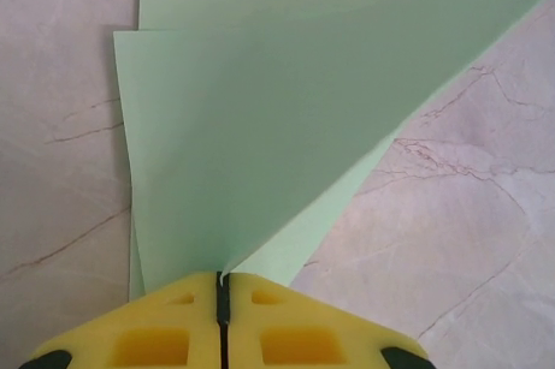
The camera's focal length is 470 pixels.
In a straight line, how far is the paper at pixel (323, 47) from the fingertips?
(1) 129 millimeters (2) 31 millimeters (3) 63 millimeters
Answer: 3
